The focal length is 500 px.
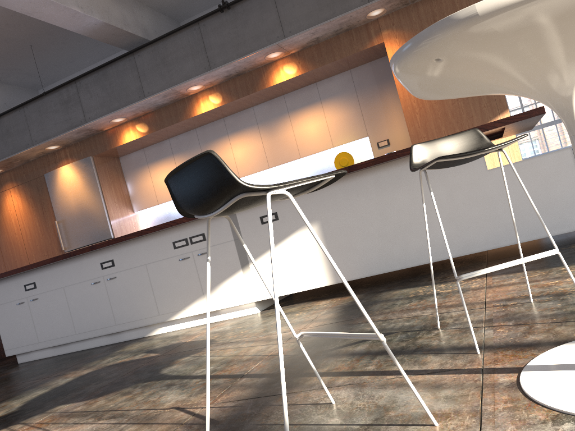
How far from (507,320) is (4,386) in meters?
3.86

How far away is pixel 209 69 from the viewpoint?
5964 mm

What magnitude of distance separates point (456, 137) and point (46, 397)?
2.85 meters

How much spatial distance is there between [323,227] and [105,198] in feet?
15.1

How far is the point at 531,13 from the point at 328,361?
5.29 ft

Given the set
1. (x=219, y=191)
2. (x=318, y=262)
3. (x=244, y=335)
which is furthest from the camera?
(x=318, y=262)

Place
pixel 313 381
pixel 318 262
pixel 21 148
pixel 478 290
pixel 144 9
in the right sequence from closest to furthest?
pixel 313 381 → pixel 478 290 → pixel 318 262 → pixel 144 9 → pixel 21 148

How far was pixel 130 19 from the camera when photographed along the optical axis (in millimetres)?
6133

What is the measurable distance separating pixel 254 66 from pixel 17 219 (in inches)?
185

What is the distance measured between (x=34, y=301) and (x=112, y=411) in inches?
130

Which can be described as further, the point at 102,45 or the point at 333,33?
the point at 102,45

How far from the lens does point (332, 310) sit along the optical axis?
3427mm

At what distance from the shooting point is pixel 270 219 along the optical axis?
117 cm

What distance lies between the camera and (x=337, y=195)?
387cm

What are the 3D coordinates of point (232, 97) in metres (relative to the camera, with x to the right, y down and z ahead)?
(-0.99, -1.67, 6.44)

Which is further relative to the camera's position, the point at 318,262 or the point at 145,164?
the point at 145,164

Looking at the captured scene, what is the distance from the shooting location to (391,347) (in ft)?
7.03

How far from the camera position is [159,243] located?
4.48m

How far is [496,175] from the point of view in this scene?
137 inches

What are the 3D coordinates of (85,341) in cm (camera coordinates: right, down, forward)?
(-223, 115, 496)

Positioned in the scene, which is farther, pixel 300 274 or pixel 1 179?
pixel 1 179

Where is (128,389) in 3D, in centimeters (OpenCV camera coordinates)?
(-98, 89, 269)

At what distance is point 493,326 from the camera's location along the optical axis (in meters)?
2.06
